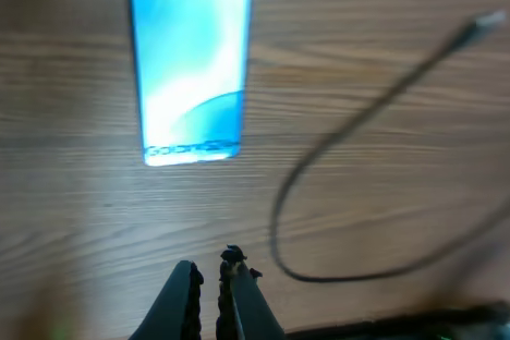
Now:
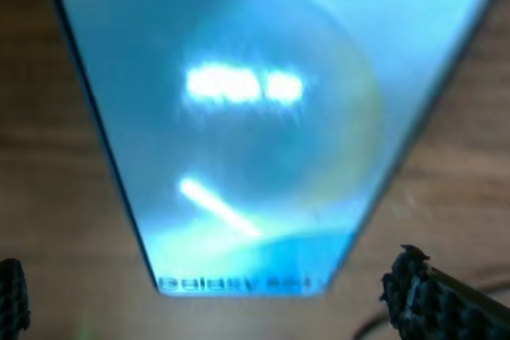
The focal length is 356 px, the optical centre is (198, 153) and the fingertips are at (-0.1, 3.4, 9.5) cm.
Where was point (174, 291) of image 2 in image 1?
[154, 158]
